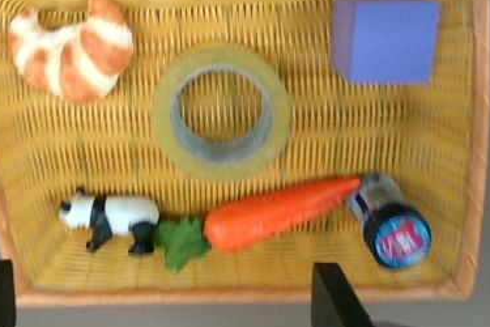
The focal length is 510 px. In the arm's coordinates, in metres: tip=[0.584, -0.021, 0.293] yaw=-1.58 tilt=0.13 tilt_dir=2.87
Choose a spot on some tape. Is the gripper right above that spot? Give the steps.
Tape: at (220, 110)
Spot straight below the gripper: (194, 101)
Offset right in the image: about 0.023 m
Offset up in the image: about -0.009 m
Image right, in the arm's axes = (cos(yaw), sin(yaw)) = (cos(-1.58), sin(-1.58)) = (-0.009, -1.000)
Image up, in the arm's axes = (-sin(yaw), cos(yaw)) = (1.000, -0.009)
Move = offset right * image right + offset up * image up = 0.023 * (-0.009, -1.000) + (-0.009) * (1.000, -0.009) = (-0.009, -0.023) m
New position = tip + move = (0.584, -0.021) + (-0.009, -0.023) = (0.575, -0.044) m
Length of the move = sqrt((-0.009)^2 + (-0.023)^2) = 0.025 m
Lined up (within 0.02 m)? 0.025 >= 0.02, so no
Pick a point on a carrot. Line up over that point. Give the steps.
Carrot: at (282, 215)
Spot straight below the gripper: (194, 101)
Offset right in the image: about 0.077 m
Offset up in the image: about -0.096 m
Image right, in the arm's axes = (cos(yaw), sin(yaw)) = (cos(-1.58), sin(-1.58)) = (-0.009, -1.000)
Image up, in the arm's axes = (-sin(yaw), cos(yaw)) = (1.000, -0.009)
Move = offset right * image right + offset up * image up = 0.077 * (-0.009, -1.000) + (-0.096) * (1.000, -0.009) = (-0.097, -0.076) m
New position = tip + move = (0.584, -0.021) + (-0.097, -0.076) = (0.487, -0.097) m
Length of the move = sqrt((-0.097)^2 + (-0.076)^2) = 0.123 m
Lined up to begin with (within 0.02 m)? 0.123 >= 0.02, so no
